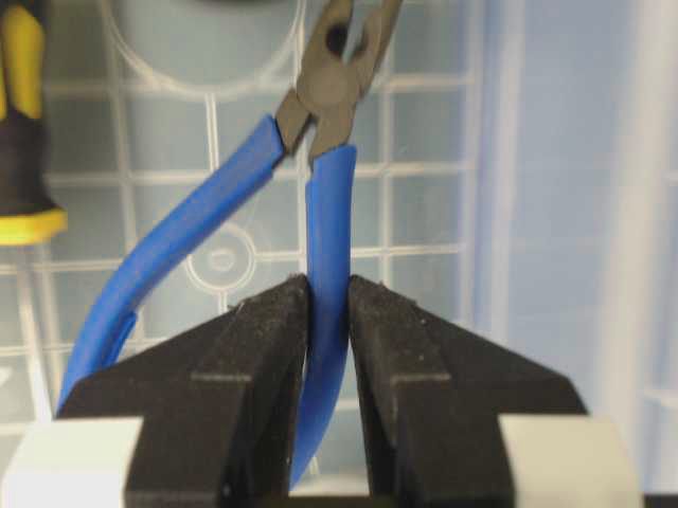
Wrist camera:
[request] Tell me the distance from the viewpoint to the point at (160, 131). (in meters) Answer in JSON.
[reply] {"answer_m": 0.211}
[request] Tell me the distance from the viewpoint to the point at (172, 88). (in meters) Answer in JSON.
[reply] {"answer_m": 0.210}
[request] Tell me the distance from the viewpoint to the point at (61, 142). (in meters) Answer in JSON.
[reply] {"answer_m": 0.212}
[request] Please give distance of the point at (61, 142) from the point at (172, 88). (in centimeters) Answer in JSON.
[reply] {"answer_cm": 3.8}
